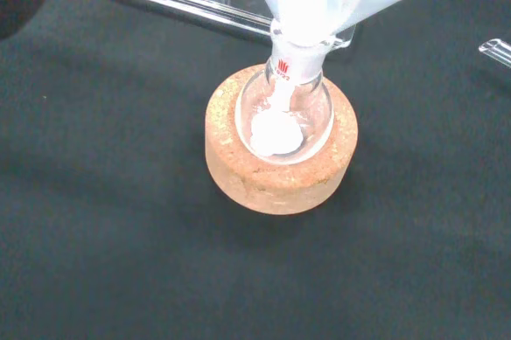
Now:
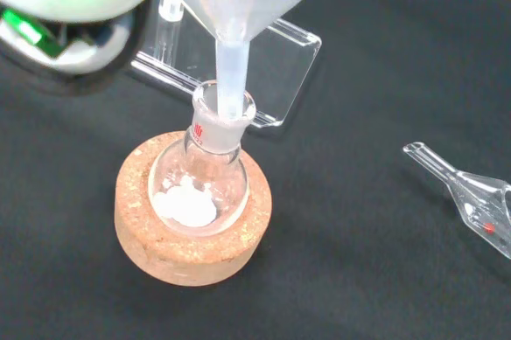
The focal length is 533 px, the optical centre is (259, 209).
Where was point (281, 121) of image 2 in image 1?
[348, 42]
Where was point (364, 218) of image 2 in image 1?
[449, 125]
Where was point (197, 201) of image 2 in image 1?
[285, 129]
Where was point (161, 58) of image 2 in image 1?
[218, 0]
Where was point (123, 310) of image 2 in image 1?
[231, 243]
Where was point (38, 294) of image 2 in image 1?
[153, 238]
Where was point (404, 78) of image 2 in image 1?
out of view
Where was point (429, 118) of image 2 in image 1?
[500, 13]
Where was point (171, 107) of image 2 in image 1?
[238, 46]
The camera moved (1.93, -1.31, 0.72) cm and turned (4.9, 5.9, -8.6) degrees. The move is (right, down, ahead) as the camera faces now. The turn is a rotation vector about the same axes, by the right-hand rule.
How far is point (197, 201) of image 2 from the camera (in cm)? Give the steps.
In image 1: (285, 129)
Lens distortion: small
Without the rotation = (285, 129) rotated by (-4.9, -5.9, 8.6) degrees = (238, 176)
Shift in x = 238 - 197 = 41 px
Pixels from centre = 238 - 259 = -21 px
Depth = (focal length * move right - pixels from centre * move ahead) / shift = (533 * 1.93 - (-21) * 0.72) / 41 = (1028.69 - (-15.12)) / 41 = 1043.81 / 41 = 25.5 cm
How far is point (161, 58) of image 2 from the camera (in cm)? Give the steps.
In image 1: (218, 0)
Lens distortion: small
Without the rotation = (218, 0) rotated by (-4.9, -5.9, 8.6) degrees = (192, 41)
Shift in x = 192 - 161 = 31 px
Pixels from centre = 192 - 259 = -67 px
Depth = (focal length * move right - pixels from centre * move ahead) / shift = (533 * 1.93 - (-67) * 0.72) / 31 = (1028.69 - (-48.24)) / 31 = 1076.93 / 31 = 34.7 cm
